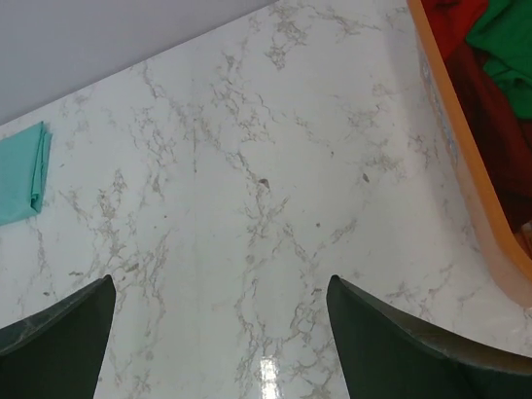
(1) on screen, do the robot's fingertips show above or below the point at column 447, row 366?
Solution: above
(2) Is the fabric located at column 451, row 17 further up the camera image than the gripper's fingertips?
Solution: yes
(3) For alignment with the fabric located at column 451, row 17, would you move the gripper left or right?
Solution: right
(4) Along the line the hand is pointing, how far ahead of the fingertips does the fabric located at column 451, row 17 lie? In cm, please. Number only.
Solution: 29.4
